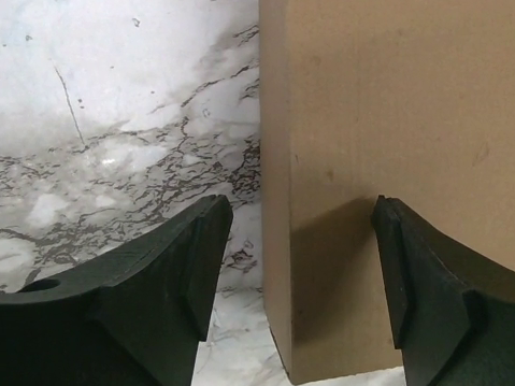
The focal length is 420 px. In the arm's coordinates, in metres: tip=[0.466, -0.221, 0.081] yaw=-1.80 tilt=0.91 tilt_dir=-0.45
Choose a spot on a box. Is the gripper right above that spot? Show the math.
Box: at (458, 45)
Going straight down, the gripper lands at: (300, 206)
Error right in the picture ≈ 0.060 m
Error up in the picture ≈ 0.060 m
Picture right, in the arm's axes = (cos(yaw), sin(yaw)) = (cos(-1.80), sin(-1.80)) = (-0.227, -0.974)
Picture up, in the arm's axes = (-sin(yaw), cos(yaw)) = (0.974, -0.227)
Move = error right × picture right + error up × picture up = 0.060 × (-0.227, -0.974) + 0.060 × (0.974, -0.227) = (0.045, -0.072) m
Target = tip + move = (0.466, -0.221) + (0.045, -0.072) = (0.511, -0.293) m
Length of the move = √(0.045² + (-0.072)²) = 0.085 m
Lined up (within 0.02 m)? 0.085 ≥ 0.02, so no
